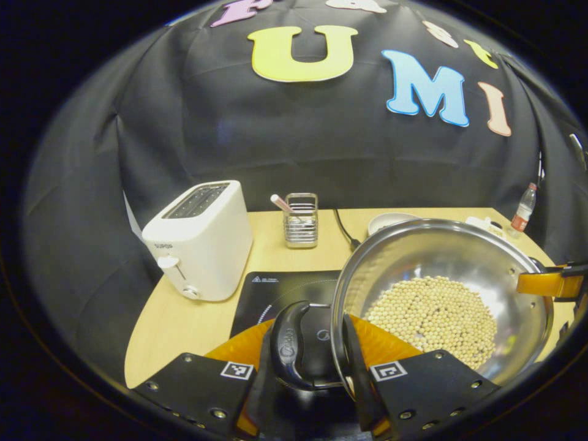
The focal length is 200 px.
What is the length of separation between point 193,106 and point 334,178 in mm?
540

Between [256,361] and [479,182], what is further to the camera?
[479,182]

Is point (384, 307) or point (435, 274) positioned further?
point (435, 274)

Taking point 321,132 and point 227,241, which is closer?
point 227,241

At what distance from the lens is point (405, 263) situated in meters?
0.21

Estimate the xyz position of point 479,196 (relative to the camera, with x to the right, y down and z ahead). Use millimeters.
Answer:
(849, -138, 596)

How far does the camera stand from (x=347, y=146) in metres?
0.55

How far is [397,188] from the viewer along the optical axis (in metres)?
0.62

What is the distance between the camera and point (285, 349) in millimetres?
90

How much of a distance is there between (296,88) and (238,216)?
1.435ft

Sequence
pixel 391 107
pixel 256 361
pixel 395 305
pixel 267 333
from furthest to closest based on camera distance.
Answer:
pixel 391 107 → pixel 395 305 → pixel 267 333 → pixel 256 361

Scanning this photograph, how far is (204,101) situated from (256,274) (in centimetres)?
57.4

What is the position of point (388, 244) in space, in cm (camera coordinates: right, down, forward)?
(10.3, 3.0, 19.6)

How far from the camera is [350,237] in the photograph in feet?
1.51

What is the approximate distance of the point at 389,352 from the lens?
71 millimetres

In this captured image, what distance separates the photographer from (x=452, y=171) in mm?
553

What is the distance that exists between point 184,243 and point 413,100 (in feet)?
2.44

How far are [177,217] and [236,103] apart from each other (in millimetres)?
423

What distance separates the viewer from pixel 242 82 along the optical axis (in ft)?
1.40

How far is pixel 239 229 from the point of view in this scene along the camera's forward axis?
0.40m

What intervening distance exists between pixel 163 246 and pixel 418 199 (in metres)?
0.79

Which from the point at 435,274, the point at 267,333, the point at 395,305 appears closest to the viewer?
the point at 267,333

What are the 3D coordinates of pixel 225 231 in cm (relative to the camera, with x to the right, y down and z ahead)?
(-12.0, 2.2, 32.6)
